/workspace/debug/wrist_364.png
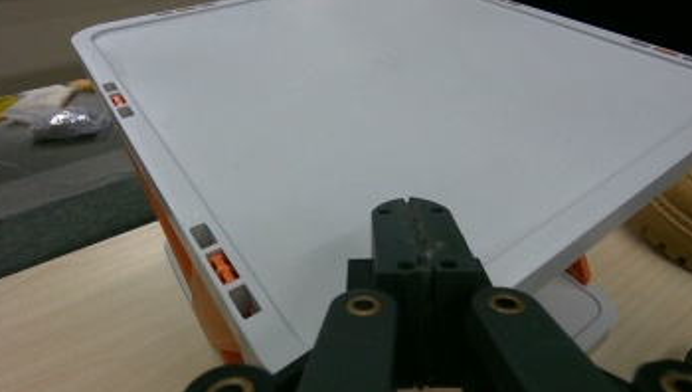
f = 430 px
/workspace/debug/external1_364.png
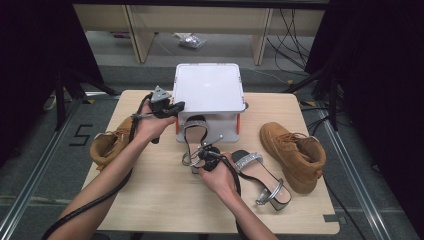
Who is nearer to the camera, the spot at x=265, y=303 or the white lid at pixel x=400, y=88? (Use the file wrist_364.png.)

The spot at x=265, y=303

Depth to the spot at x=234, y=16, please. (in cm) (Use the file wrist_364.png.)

25.9 centimetres

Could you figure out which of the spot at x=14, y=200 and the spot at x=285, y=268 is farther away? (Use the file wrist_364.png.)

The spot at x=14, y=200

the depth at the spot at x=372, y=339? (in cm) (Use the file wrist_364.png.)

6.1 centimetres

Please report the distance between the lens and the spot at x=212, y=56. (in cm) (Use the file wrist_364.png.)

21.7 centimetres

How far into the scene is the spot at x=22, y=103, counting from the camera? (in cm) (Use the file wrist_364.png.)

180.8 centimetres

